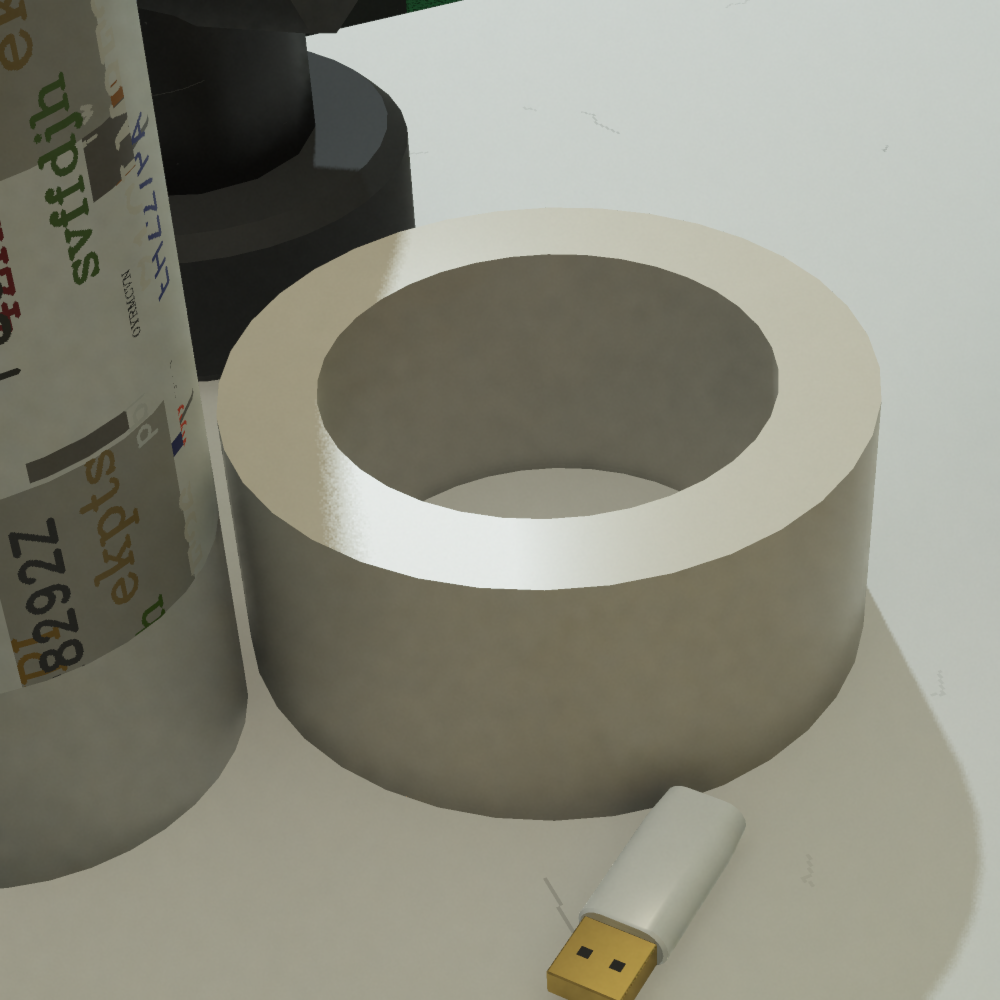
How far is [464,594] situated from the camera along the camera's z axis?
0.308m

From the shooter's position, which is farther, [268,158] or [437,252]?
[268,158]

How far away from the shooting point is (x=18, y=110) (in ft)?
0.850

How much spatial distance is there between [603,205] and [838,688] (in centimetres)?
16.8

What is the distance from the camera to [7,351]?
27.5cm

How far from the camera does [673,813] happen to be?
32.4 centimetres

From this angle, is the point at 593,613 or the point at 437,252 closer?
the point at 593,613

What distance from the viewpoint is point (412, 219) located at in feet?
1.502

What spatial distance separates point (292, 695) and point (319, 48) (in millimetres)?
257

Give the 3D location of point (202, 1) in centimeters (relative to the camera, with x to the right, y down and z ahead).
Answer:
(-5.6, -9.3, 39.5)

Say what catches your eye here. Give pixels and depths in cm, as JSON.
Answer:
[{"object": "plug", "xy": [647, 897], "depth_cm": 31.1}]

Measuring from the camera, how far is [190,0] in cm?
39.5

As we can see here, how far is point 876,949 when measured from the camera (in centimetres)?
31.2

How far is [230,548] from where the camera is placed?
393 mm

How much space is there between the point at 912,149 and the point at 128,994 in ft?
0.943

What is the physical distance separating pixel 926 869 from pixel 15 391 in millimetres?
154

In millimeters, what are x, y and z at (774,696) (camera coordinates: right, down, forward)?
(43, 31, 335)

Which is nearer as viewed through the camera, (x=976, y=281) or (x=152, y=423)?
(x=152, y=423)
